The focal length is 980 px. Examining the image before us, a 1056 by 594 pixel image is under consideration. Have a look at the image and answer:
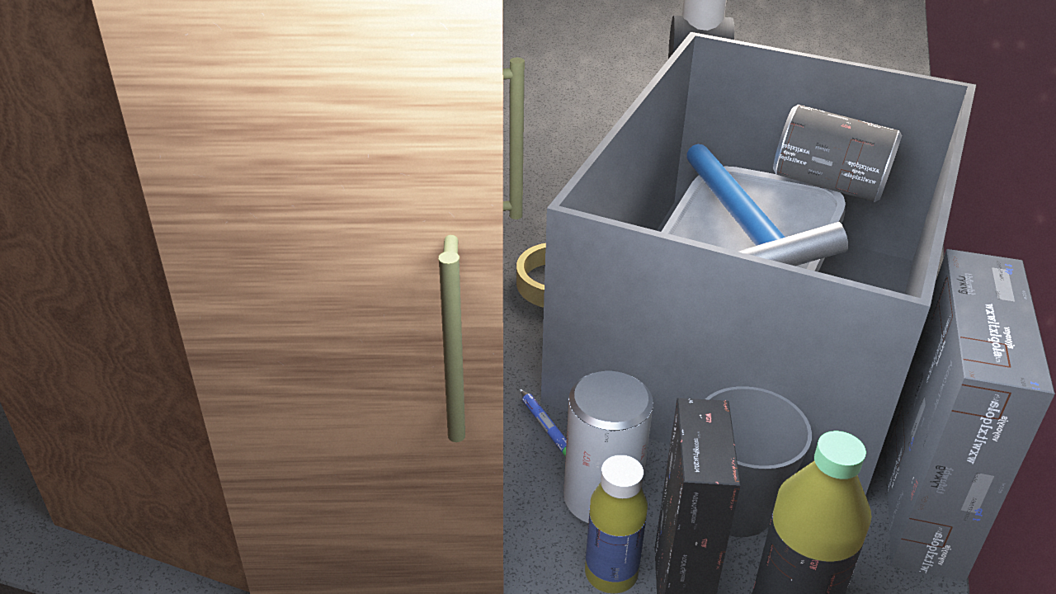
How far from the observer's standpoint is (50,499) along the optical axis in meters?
0.79

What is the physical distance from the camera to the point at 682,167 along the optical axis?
117.7cm

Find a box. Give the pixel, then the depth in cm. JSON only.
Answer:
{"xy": [697, 498], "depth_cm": 64.1}

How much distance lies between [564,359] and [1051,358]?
1.76 meters

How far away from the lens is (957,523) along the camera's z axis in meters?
0.74

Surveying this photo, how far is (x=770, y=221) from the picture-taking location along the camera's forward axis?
889mm

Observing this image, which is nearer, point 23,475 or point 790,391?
point 790,391

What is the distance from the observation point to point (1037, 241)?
2580 millimetres

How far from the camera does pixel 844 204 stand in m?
0.99

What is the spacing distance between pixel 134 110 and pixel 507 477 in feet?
1.57

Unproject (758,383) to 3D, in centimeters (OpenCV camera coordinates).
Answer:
(19.0, 7.1, 80.6)

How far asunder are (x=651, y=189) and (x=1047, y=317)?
1.67m

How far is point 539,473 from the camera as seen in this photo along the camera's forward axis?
2.823 ft

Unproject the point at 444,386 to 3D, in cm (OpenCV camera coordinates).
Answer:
(-5.3, 5.6, 61.5)

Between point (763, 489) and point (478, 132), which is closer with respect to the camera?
point (478, 132)

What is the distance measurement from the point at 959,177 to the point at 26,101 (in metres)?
2.77

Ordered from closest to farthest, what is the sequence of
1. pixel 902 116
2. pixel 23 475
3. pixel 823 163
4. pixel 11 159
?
pixel 11 159, pixel 23 475, pixel 823 163, pixel 902 116

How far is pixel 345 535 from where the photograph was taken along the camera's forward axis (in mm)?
702
